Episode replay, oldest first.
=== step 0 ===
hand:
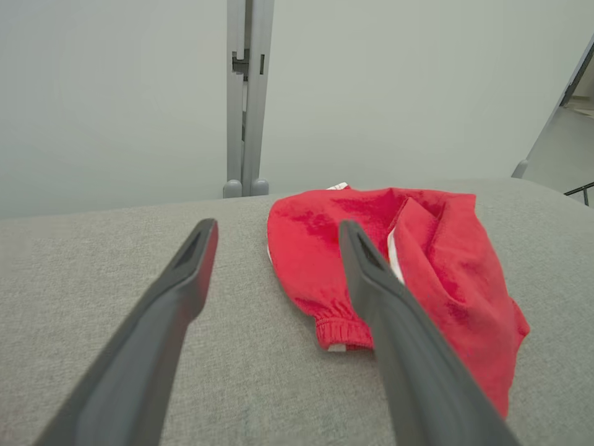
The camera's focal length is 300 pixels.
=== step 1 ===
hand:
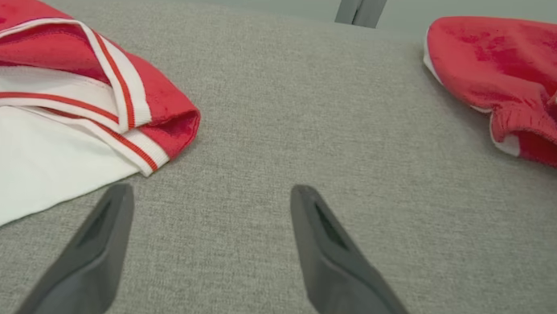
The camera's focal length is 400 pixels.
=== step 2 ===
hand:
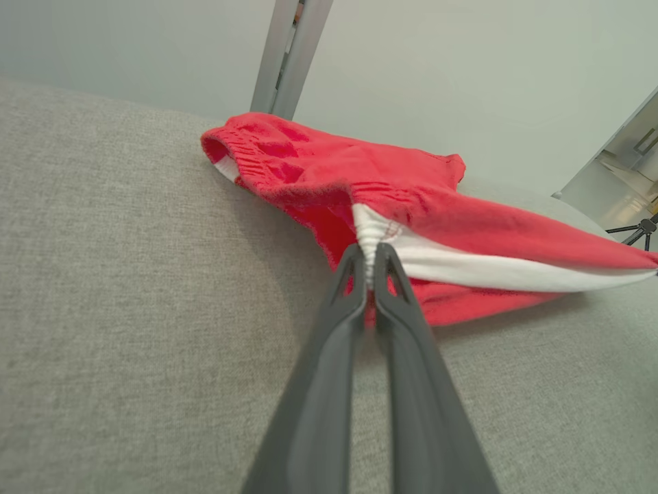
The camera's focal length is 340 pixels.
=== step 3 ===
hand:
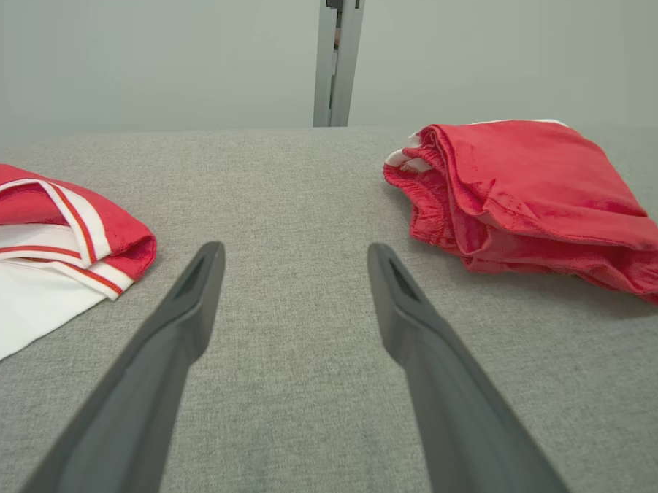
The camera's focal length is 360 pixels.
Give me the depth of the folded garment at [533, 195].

0.223 meters

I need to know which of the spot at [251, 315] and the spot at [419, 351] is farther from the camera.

the spot at [251, 315]

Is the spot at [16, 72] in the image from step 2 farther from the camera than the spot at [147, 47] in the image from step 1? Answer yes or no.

yes

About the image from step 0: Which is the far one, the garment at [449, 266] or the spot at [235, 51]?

the spot at [235, 51]

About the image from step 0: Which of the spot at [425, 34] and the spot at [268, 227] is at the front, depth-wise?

the spot at [268, 227]

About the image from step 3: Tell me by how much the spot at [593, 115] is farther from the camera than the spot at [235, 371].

0.715 meters

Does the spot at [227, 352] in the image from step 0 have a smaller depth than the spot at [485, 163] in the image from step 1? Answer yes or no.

yes

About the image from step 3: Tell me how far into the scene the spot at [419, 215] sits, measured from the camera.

0.247 meters

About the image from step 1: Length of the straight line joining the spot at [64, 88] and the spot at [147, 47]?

0.096 meters

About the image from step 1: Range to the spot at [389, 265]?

0.188 meters

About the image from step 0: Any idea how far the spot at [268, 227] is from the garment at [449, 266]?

0.157 meters

